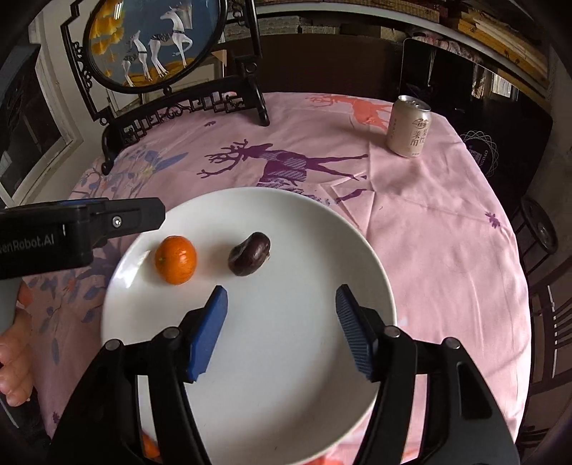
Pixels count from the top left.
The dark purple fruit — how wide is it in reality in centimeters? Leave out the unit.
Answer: 2.6
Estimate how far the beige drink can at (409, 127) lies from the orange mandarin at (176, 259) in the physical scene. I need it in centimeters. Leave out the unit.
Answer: 33.5
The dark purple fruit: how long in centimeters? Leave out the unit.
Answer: 4.3
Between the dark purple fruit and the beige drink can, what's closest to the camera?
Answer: dark purple fruit
